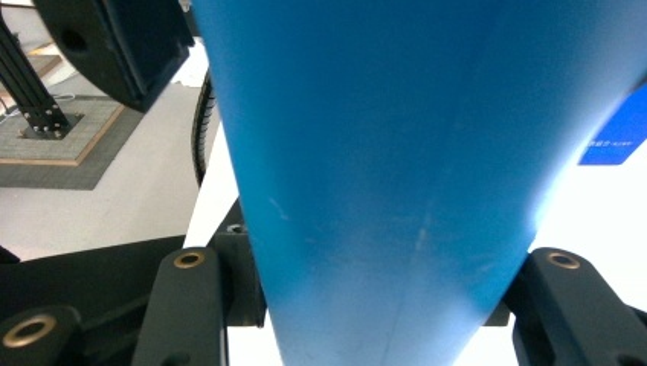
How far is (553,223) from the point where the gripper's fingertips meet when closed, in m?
0.224

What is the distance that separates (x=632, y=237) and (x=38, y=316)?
0.342m

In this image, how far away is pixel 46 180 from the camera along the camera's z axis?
3.936ft

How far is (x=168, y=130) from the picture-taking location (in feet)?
4.751

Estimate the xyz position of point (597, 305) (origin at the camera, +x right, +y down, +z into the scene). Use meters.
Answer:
(0.049, 0.022, 0.059)

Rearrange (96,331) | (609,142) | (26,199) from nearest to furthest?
(96,331) < (609,142) < (26,199)

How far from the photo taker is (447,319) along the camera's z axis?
0.068 m

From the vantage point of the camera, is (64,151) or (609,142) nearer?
(609,142)

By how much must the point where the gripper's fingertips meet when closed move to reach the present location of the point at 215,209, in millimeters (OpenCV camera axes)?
(-92, 14, 144)

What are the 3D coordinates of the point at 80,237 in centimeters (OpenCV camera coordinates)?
(-76.9, 17.3, 104.2)

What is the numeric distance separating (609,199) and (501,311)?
280mm

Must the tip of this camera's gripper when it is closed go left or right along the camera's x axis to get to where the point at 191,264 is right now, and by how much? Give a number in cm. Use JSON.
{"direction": "left", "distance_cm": 3.7}

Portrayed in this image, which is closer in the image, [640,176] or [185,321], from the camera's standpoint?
[185,321]

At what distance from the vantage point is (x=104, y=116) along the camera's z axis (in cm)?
145.4

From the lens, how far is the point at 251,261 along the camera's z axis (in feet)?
0.260

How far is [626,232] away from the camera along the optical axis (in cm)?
25.2

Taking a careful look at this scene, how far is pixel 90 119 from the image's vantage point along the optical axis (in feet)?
4.690

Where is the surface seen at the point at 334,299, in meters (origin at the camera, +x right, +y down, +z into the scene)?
(0.002, 0.022, 0.062)

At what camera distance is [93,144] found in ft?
4.414

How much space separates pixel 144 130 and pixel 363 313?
1610 millimetres

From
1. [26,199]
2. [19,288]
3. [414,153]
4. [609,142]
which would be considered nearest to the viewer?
[414,153]

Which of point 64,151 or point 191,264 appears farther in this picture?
point 64,151

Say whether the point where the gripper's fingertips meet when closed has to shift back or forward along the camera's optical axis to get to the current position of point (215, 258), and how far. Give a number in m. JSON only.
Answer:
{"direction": "back", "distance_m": 0.040}

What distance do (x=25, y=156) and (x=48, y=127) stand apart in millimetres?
144

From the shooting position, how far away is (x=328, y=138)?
4.0 centimetres

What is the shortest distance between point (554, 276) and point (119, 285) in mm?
362

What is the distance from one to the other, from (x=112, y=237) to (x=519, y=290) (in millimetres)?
1218
